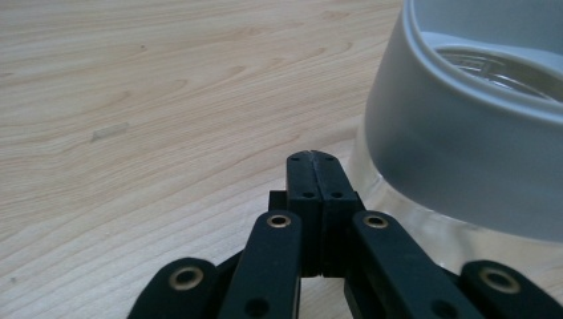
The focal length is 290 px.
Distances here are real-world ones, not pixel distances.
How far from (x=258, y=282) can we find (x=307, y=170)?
0.179 ft

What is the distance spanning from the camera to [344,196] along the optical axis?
8.4 cm

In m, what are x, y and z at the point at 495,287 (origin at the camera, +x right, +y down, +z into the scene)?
(0.041, 0.024, 0.054)

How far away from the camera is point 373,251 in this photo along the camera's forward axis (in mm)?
62

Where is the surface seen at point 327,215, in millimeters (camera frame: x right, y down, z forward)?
(13, 16, 82)

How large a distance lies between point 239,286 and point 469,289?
0.044 metres

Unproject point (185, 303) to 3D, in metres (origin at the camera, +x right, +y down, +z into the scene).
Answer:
(-0.017, 0.026, 0.051)

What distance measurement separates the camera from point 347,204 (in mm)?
82

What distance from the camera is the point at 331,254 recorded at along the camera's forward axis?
8.4 centimetres

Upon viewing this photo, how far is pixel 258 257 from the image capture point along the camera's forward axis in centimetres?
6.1

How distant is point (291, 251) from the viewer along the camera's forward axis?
0.062 m

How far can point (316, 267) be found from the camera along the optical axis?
0.282 ft

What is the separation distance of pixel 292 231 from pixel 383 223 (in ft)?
0.077

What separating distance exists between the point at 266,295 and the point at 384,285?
0.076ft

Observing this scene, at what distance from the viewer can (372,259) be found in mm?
61

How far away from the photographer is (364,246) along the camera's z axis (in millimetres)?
65
